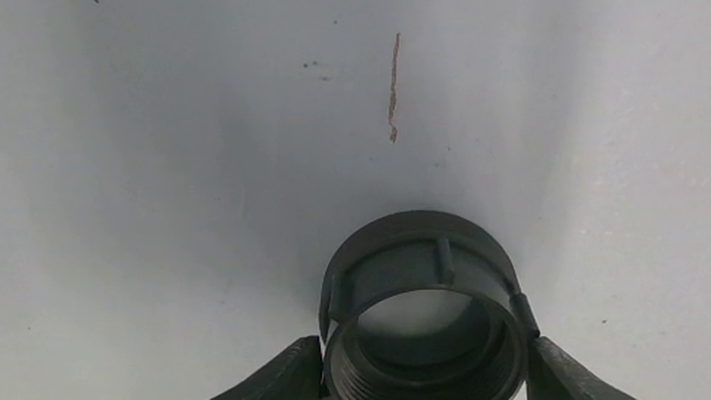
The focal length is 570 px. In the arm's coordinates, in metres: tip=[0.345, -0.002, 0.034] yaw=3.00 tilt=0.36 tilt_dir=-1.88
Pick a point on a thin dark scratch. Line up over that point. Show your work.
Thin dark scratch: pixel (393, 132)
Where the gripper would land: (421, 313)
Gap right in the picture ≈ -0.005 m
Gap up in the picture ≈ 0.050 m
Picture right, in the arm's axes = (cos(yaw), sin(yaw)) = (cos(3.00), sin(3.00)) = (-0.990, 0.141)
Picture up, in the arm's axes = (-sin(yaw), cos(yaw)) = (-0.141, -0.990)
Move = gap right × picture right + gap up × picture up = -0.005 × (-0.990, 0.141) + 0.050 × (-0.141, -0.990) = (-0.002, -0.050) m
Target = tip + move = (0.345, -0.002) + (-0.002, -0.050) = (0.343, -0.052) m
Distance to move = √((-0.002)² + (-0.050)²) = 0.050 m
Already lined up (within 0.02 m)? 0.050 ≥ 0.02, so no
